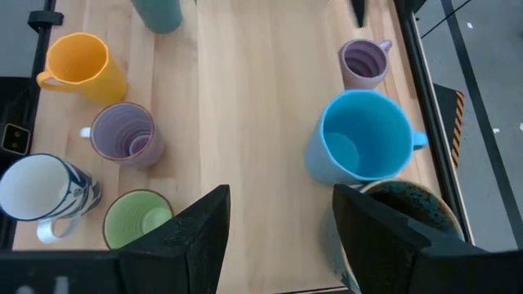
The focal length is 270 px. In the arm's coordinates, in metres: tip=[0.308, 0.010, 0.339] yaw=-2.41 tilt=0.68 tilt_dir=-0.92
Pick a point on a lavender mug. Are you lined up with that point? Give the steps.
Lavender mug: pixel (365, 60)
Where the gripper would land if lowered straight down: (256, 222)
Offset right in the image: about 0.189 m
Offset up in the image: about 0.272 m
Image right, in the arm's axes = (cos(yaw), sin(yaw)) = (cos(-2.41), sin(-2.41)) = (-0.744, -0.668)
Image up, in the arm's axes = (-sin(yaw), cos(yaw)) = (0.668, -0.744)
Move = offset right * image right + offset up * image up = 0.189 * (-0.744, -0.668) + 0.272 * (0.668, -0.744) = (0.041, -0.329) m
Goal = tip + move = (0.308, 0.010) + (0.041, -0.329) = (0.349, -0.319) m
Length of the move = sqrt(0.041^2 + (-0.329)^2) = 0.332 m
Lined up (within 0.02 m)? 0.332 >= 0.02, so no
